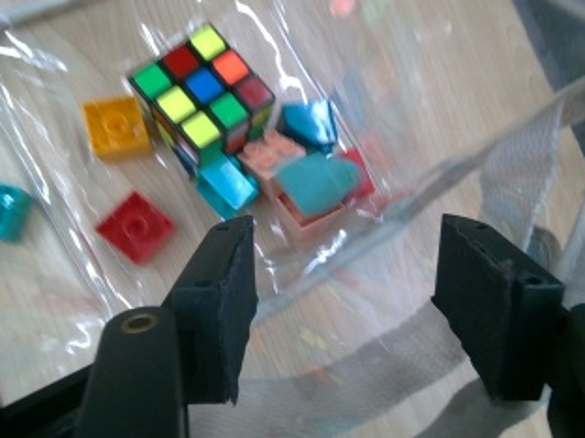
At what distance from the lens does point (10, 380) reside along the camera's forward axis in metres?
0.231

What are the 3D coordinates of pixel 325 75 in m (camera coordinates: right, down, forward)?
(0.024, -0.106, 0.299)

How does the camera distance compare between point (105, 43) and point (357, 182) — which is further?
point (105, 43)

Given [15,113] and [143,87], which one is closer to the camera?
[143,87]

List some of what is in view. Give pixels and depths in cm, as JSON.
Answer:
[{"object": "cube", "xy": [201, 83], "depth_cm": 22.0}]

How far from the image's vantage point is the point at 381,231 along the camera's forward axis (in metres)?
0.282

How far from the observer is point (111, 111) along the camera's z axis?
247 mm

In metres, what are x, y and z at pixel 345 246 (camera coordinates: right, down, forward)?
(0.037, 0.018, 0.277)

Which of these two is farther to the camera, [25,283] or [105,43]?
[105,43]

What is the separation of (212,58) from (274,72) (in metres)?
0.077

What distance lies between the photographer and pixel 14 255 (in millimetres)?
242

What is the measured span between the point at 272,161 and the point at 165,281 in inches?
3.87

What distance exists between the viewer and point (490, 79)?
327mm

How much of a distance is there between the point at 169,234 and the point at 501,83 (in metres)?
0.287

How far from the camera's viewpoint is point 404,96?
0.308m

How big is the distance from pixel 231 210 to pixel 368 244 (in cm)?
9.6

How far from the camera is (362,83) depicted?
30.4cm

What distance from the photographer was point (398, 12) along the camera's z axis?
12.65 inches
